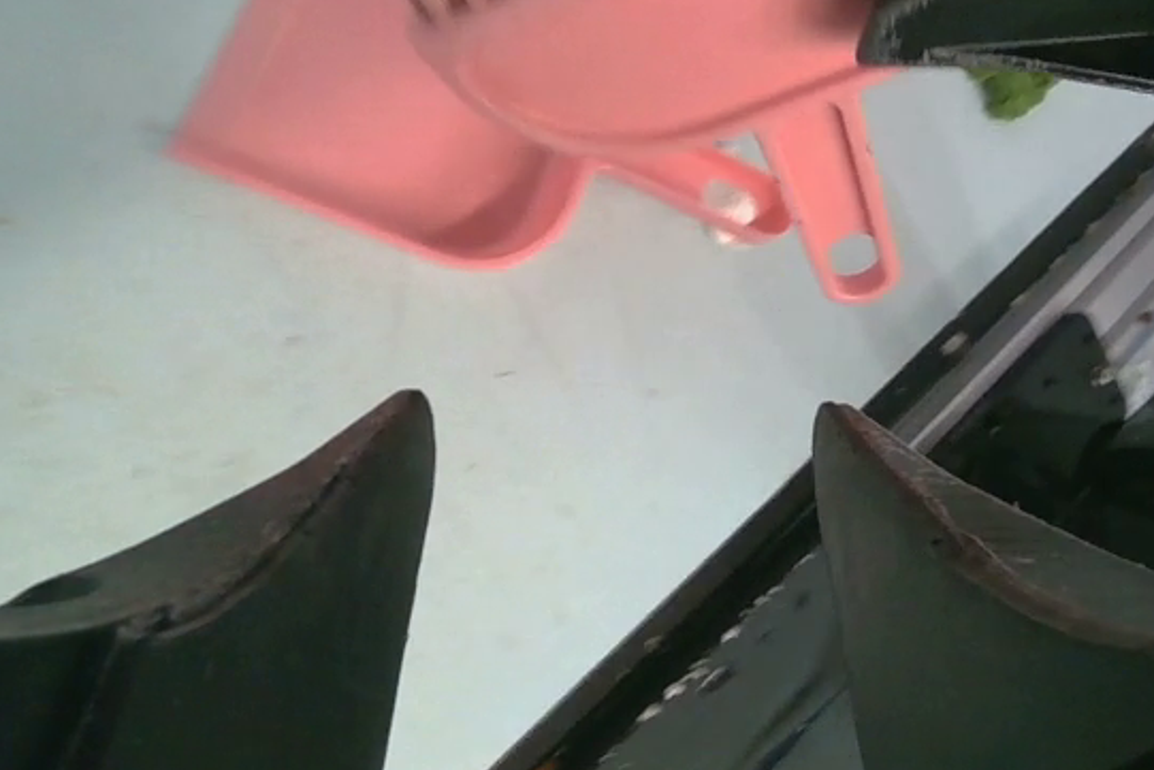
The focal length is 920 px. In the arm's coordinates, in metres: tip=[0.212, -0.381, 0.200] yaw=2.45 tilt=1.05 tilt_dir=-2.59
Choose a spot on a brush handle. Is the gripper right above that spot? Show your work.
Brush handle: at (692, 178)
Going straight down, the gripper lands at: (363, 407)
Offset right in the picture ≈ 0.111 m
Offset up in the picture ≈ 0.084 m
Picture right, in the arm's axes = (cos(yaw), sin(yaw)) = (cos(2.45), sin(2.45)) = (-0.770, 0.638)
Picture up, in the arm's axes = (-sin(yaw), cos(yaw)) = (-0.638, -0.770)
Move = offset right * picture right + offset up * picture up = 0.111 * (-0.770, 0.638) + 0.084 * (-0.638, -0.770) = (-0.139, 0.006) m
Goal = tip + move = (0.212, -0.381) + (-0.139, 0.006) = (0.073, -0.375) m
Length of the move = sqrt((-0.139)^2 + 0.006^2) = 0.139 m
Lined up (within 0.02 m)? 0.139 >= 0.02, so no
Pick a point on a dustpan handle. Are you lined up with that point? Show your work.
Dustpan handle: at (811, 141)
Going straight down, the gripper lands at: (363, 407)
Offset right in the picture ≈ 0.054 m
Offset up in the picture ≈ 0.058 m
Picture right, in the arm's axes = (cos(yaw), sin(yaw)) = (cos(2.45), sin(2.45)) = (-0.770, 0.638)
Picture up, in the arm's axes = (-sin(yaw), cos(yaw)) = (-0.638, -0.770)
Move = offset right * picture right + offset up * picture up = 0.054 * (-0.770, 0.638) + 0.058 * (-0.638, -0.770) = (-0.079, -0.010) m
Goal = tip + move = (0.212, -0.381) + (-0.079, -0.010) = (0.133, -0.391) m
Length of the move = sqrt((-0.079)^2 + (-0.010)^2) = 0.080 m
Lined up (within 0.02 m)? 0.080 >= 0.02, so no
